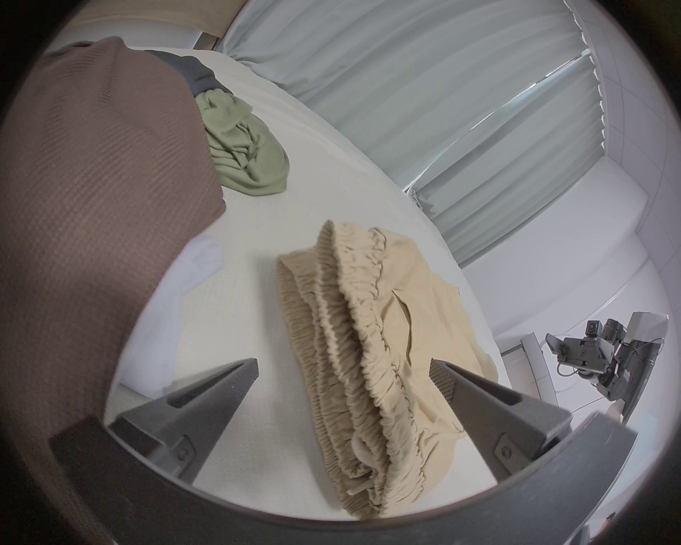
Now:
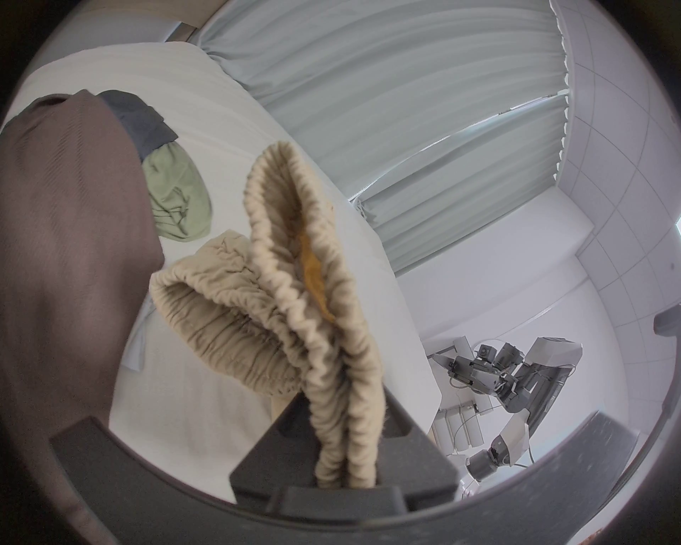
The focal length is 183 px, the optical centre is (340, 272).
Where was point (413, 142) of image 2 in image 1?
[462, 121]
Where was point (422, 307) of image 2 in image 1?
[488, 303]
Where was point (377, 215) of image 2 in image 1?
[434, 204]
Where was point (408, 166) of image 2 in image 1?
[461, 148]
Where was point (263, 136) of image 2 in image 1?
[313, 124]
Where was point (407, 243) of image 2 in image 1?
[467, 233]
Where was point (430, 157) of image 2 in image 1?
[481, 135]
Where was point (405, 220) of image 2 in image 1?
[463, 208]
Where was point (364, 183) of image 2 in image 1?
[417, 171]
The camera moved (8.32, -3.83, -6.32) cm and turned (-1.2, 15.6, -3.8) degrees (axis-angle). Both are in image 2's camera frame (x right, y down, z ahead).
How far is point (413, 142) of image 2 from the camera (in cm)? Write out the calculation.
Match in image 1: (462, 121)
Lens distortion: too large to triangulate
Estimated depth ≈ 102.8 cm
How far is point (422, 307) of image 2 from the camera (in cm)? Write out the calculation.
Match in image 1: (488, 303)
Lens distortion: too large to triangulate
Estimated depth ≈ 204.8 cm
